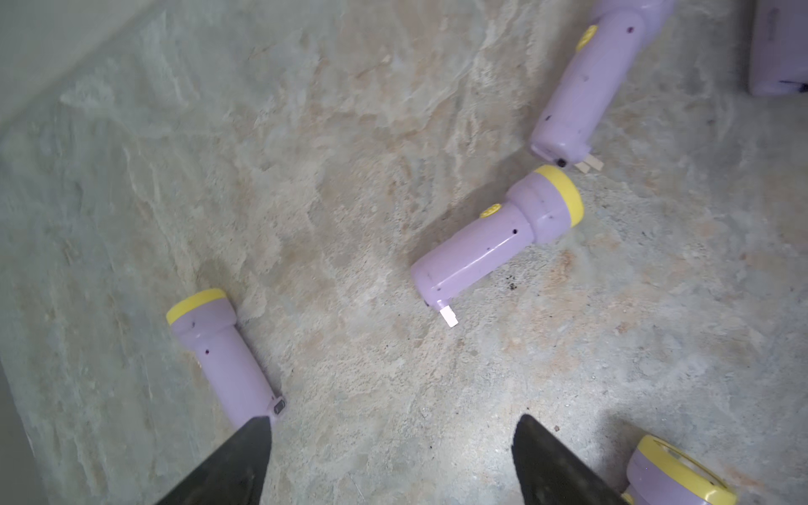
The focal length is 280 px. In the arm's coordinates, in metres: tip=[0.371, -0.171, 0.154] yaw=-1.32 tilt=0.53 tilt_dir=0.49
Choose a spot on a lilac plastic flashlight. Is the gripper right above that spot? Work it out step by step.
Lilac plastic flashlight: pixel (200, 318)
Going straight down, the gripper lands at: (416, 338)
Error right in the picture ~ -0.170 m
Error up in the picture ~ 0.019 m
Picture right, in the arm's axes = (cos(yaw), sin(yaw)) = (cos(-1.32), sin(-1.32)) = (0.248, -0.969)
Picture up, in the arm's axes = (-sin(yaw), cos(yaw)) = (0.969, 0.248)
Move = error right * picture right + error up * picture up = -0.170 * (0.248, -0.969) + 0.019 * (0.969, 0.248) = (-0.024, 0.169) m
Target = tip + move = (0.371, -0.171) + (-0.024, 0.169) = (0.347, -0.002) m
Distance to move = sqrt((-0.024)**2 + 0.169**2) = 0.171 m
Lined up (within 0.02 m)? 0.171 >= 0.02, so no
